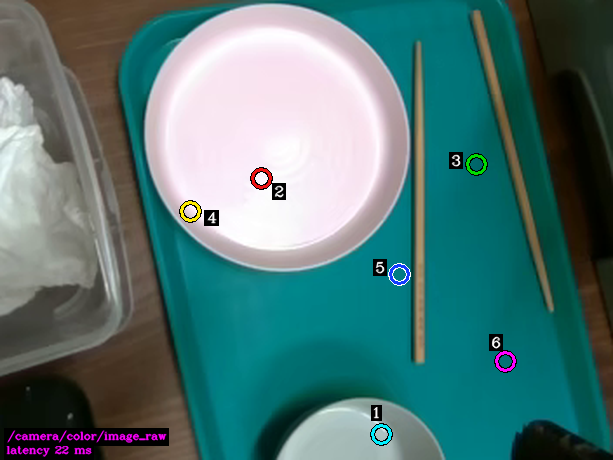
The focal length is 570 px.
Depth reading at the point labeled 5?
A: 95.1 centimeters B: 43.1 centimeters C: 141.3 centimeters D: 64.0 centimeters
B
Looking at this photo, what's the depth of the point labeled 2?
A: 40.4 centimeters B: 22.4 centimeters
A
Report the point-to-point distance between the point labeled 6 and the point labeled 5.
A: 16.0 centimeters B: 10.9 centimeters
B
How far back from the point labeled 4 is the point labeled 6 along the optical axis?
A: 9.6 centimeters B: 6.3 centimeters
B
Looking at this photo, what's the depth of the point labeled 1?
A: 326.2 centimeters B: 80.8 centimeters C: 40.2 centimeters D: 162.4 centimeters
C
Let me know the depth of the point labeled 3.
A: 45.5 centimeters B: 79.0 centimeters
A
